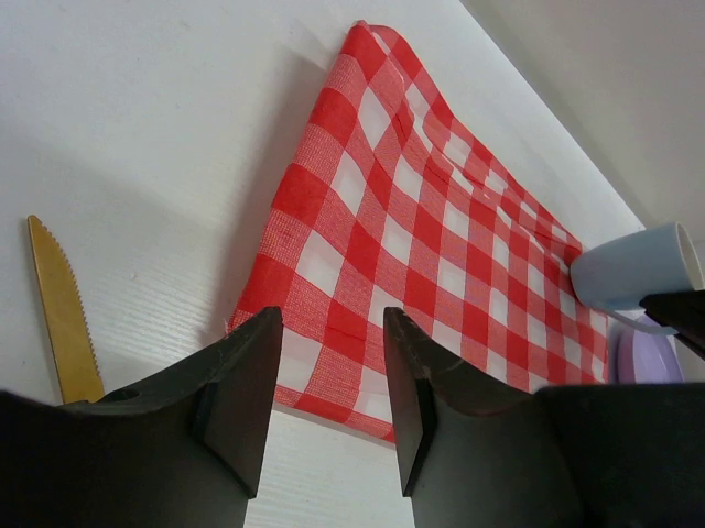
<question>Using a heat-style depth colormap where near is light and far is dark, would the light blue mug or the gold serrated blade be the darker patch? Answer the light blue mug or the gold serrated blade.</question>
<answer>The light blue mug</answer>
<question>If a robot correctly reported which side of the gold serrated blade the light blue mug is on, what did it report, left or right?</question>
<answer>Right</answer>
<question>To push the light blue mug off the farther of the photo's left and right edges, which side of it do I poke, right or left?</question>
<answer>Right</answer>
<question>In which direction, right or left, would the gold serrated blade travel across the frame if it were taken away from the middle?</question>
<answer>Left</answer>
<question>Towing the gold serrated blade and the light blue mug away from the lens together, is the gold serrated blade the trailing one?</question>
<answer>Yes</answer>
